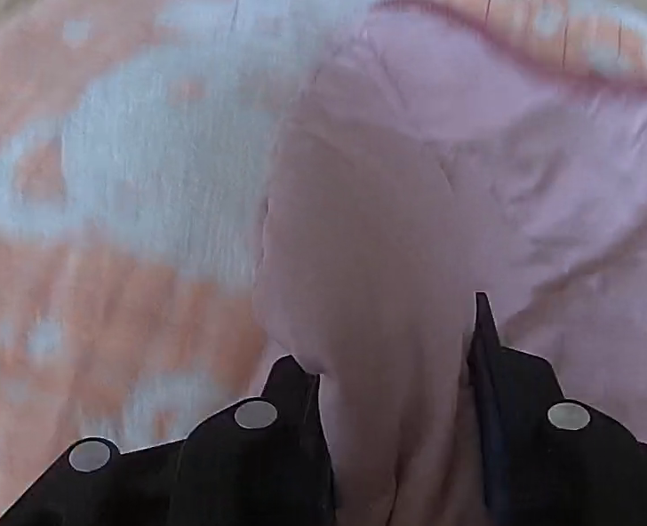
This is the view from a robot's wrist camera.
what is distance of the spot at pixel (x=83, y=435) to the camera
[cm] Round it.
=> Around 20cm.
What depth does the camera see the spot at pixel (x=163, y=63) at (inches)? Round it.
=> Approximately 13in.
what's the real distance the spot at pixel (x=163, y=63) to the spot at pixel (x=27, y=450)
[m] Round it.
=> About 0.25m, straight-line.
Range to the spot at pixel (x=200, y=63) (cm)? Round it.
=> Maybe 34cm.
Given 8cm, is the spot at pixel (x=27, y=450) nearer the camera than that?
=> no
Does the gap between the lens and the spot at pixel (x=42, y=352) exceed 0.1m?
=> yes
